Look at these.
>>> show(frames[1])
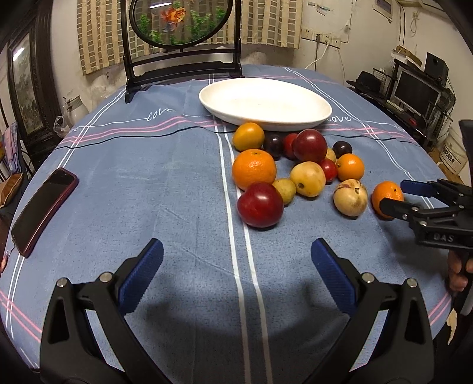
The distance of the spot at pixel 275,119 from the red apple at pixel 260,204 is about 20.4 centimeters.
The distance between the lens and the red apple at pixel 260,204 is 14.1 centimeters.
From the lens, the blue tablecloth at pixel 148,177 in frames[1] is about 19.9 centimeters away.
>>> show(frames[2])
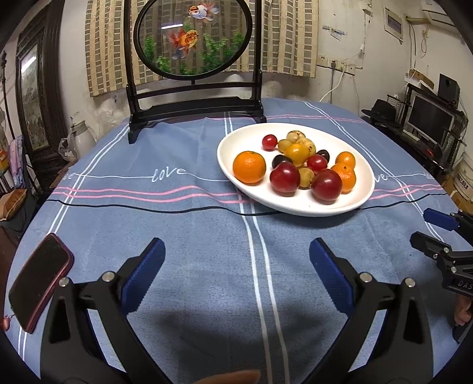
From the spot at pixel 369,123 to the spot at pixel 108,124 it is 189.1 centimeters.
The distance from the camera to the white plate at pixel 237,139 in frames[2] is 31.6 centimeters.
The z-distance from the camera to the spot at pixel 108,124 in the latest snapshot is 99.6 centimeters.
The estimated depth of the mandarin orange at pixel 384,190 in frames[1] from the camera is 15.6 centimeters.
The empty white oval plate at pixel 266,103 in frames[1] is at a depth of 34.1 centimeters.
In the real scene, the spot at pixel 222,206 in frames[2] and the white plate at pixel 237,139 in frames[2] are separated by 15.0 centimeters, point to point.
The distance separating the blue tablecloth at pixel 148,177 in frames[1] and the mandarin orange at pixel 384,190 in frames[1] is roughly 27.7 centimeters.
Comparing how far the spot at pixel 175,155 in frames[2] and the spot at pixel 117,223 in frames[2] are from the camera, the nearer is the spot at pixel 117,223 in frames[2].
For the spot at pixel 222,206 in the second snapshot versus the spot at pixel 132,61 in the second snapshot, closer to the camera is the spot at pixel 222,206 in the second snapshot.
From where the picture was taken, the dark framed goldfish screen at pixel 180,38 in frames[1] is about 37.9 centimeters away.
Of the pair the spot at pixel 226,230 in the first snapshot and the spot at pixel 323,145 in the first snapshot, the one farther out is the spot at pixel 323,145 in the first snapshot.
